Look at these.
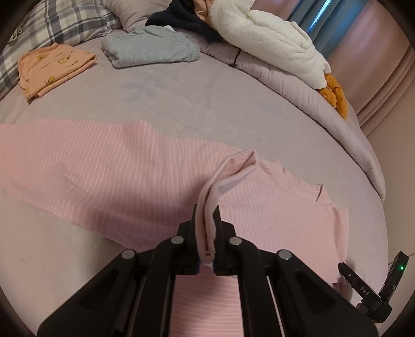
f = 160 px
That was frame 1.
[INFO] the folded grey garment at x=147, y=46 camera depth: 26.5cm
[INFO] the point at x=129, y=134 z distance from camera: 17.1cm
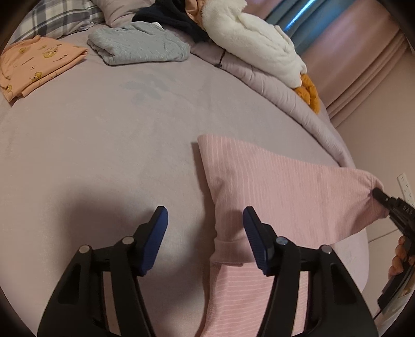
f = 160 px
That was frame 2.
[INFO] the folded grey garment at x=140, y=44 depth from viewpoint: 23.7cm
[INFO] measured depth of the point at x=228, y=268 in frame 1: 6.1cm
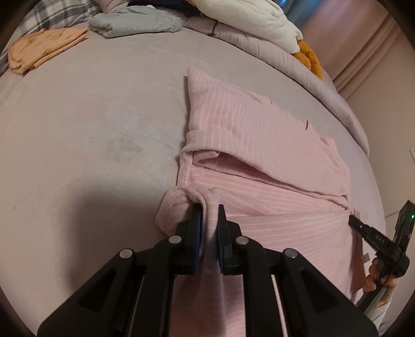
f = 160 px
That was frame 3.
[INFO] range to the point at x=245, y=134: 13.8cm
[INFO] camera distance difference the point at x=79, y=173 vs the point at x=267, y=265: 3.7cm
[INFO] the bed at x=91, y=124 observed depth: 11.5cm
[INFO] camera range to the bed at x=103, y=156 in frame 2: 13.7cm
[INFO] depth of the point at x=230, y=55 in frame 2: 41.6cm
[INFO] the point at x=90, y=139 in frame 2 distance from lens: 13.6cm
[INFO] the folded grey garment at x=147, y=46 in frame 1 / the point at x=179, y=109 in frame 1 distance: 21.9cm
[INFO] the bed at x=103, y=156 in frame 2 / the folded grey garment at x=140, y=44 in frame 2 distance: 27.7cm
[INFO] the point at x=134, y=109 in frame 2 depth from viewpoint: 18.6cm
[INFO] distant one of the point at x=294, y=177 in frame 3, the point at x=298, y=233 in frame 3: the point at x=294, y=177 in frame 3
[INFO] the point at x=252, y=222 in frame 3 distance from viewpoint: 12.0cm
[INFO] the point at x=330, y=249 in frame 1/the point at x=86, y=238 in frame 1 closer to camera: the point at x=86, y=238 in frame 1
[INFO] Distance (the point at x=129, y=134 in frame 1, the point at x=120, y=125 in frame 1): 2.6cm
